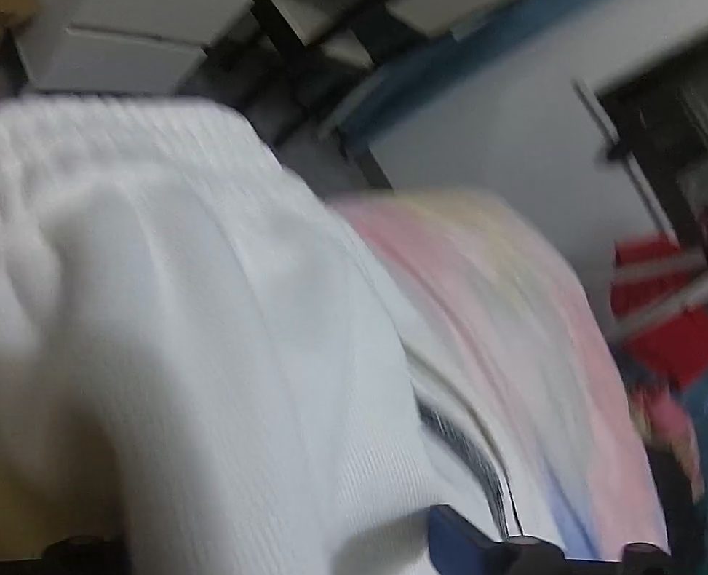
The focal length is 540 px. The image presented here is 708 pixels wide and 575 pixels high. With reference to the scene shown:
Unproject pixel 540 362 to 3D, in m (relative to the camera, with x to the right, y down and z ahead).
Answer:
(0.195, 0.073, 0.540)

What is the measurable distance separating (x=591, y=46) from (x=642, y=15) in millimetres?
251

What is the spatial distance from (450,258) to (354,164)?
1.770 meters

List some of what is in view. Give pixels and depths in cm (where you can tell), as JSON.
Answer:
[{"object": "bed", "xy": [514, 328], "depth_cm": 53.0}, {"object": "white garment", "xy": [157, 328]}]

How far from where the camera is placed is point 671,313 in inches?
52.99

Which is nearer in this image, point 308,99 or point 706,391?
point 706,391

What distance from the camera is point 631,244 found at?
4.852 feet

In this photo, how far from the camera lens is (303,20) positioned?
134.5 cm

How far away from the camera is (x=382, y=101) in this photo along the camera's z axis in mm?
2108

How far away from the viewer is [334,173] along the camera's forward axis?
205.1 centimetres

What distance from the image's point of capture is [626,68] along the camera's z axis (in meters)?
1.671

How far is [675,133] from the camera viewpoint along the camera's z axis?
169.1 centimetres

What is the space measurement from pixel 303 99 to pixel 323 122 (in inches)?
4.80

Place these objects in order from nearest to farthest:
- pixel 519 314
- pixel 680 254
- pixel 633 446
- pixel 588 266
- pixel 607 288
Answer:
pixel 519 314
pixel 633 446
pixel 680 254
pixel 607 288
pixel 588 266

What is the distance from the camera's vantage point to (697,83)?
5.290ft

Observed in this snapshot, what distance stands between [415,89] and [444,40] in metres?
0.233

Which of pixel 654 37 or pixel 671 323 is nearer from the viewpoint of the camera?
pixel 671 323

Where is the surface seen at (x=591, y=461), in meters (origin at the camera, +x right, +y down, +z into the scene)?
(0.279, 0.189, 0.565)
